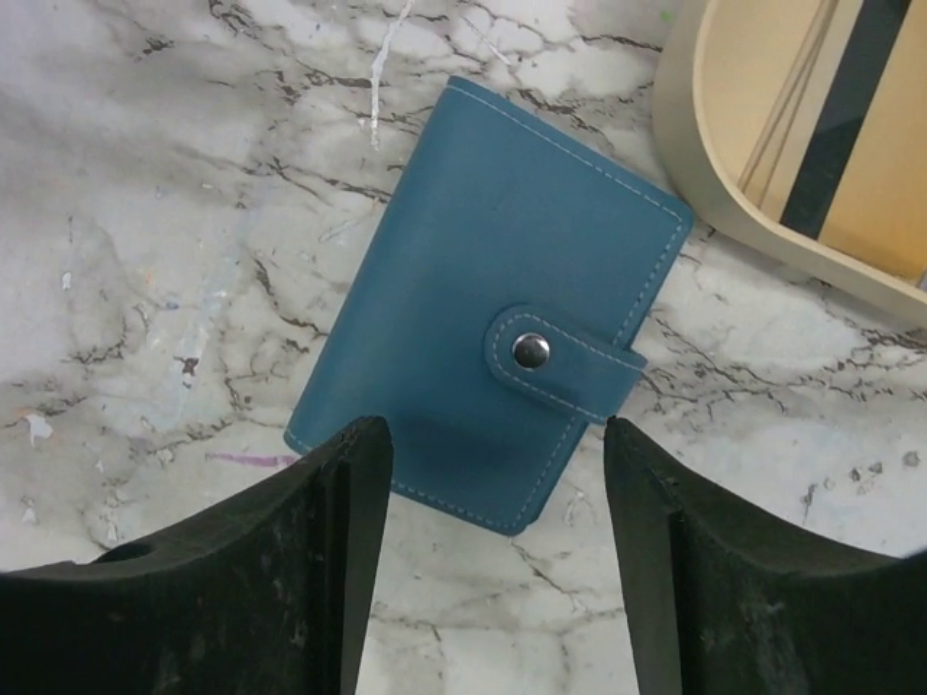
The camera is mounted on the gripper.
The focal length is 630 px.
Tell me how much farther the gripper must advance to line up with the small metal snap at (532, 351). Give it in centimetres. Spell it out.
two centimetres
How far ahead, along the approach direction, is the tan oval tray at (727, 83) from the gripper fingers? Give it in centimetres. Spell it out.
eight centimetres
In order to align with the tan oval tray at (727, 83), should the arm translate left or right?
right
